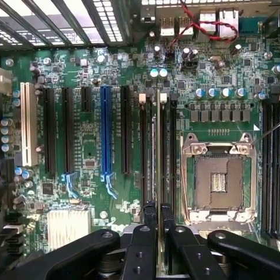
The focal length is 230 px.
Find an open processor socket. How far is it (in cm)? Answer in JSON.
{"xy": [218, 175], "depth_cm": 23.6}
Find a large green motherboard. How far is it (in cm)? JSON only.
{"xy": [91, 145], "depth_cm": 24.5}
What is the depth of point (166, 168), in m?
0.239
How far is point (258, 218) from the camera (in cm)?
23.8
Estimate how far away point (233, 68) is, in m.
0.233
